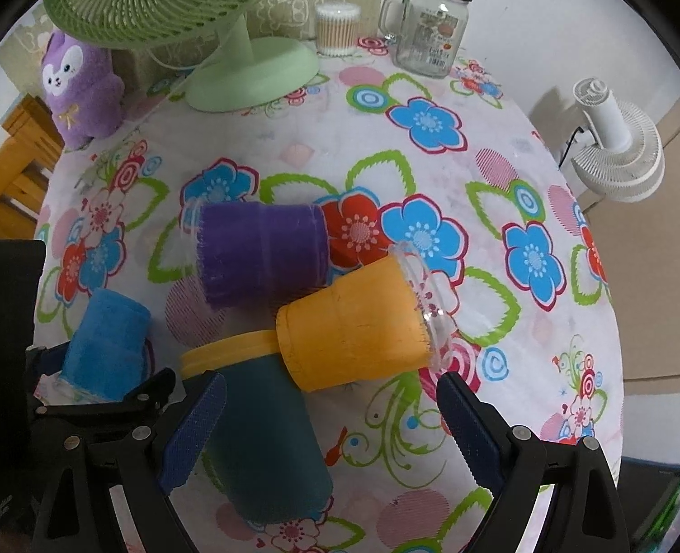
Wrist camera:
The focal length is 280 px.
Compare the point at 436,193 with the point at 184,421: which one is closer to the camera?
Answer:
The point at 184,421
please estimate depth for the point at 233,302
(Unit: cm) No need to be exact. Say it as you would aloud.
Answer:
Fifteen centimetres
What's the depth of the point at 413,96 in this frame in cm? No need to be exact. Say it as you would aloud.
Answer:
Twenty-seven centimetres
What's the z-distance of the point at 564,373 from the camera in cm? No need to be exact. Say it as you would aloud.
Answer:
Eighteen centimetres
